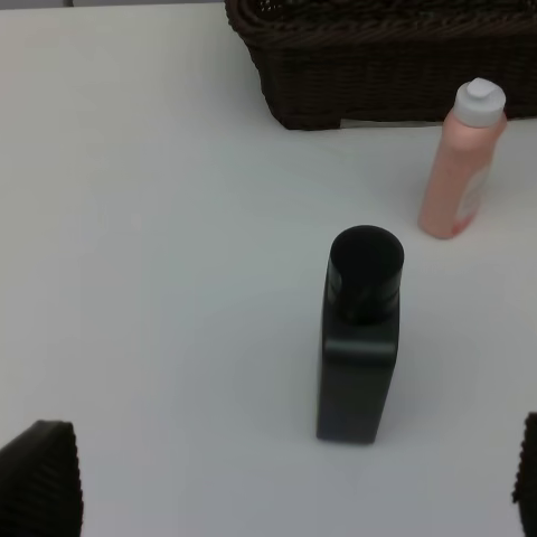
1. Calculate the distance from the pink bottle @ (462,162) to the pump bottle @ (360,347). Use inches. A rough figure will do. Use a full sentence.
distance from the pink bottle @ (462,162) to the pump bottle @ (360,347) is roughly 6 inches
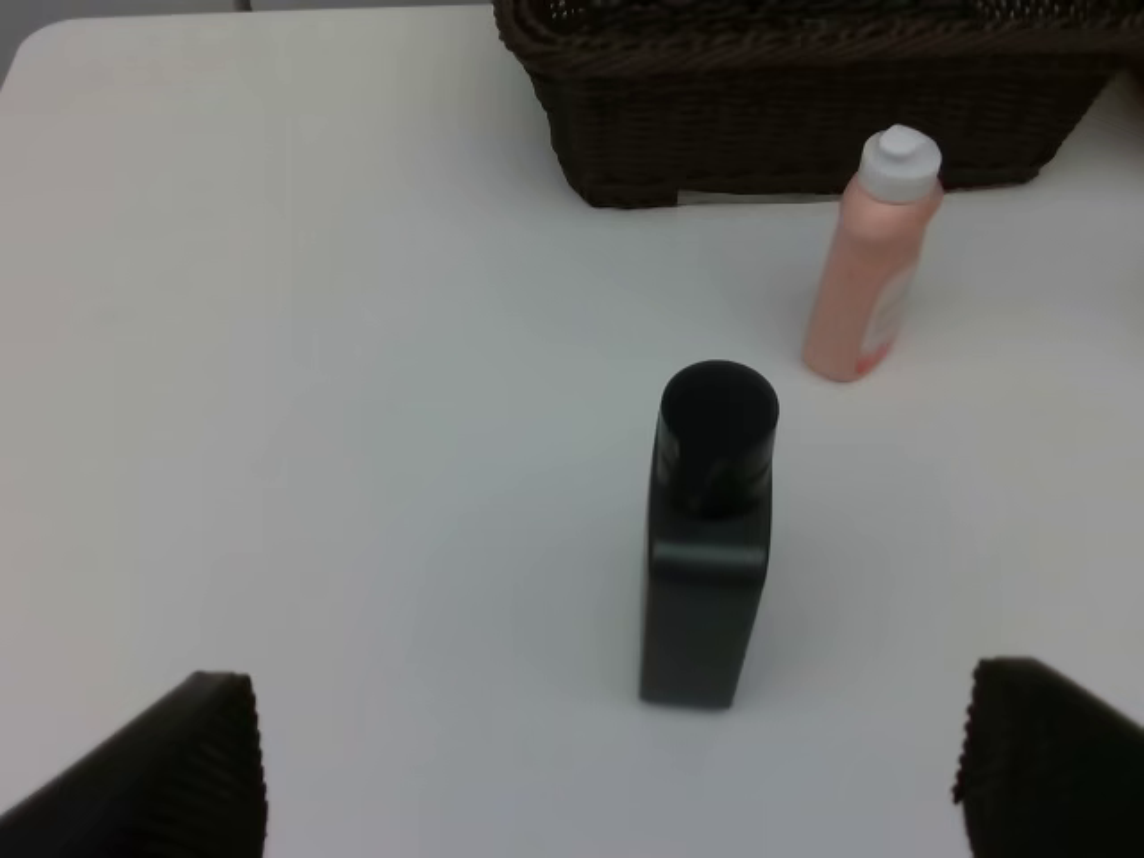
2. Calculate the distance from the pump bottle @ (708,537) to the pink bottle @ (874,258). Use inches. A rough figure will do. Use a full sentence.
distance from the pump bottle @ (708,537) to the pink bottle @ (874,258) is roughly 6 inches
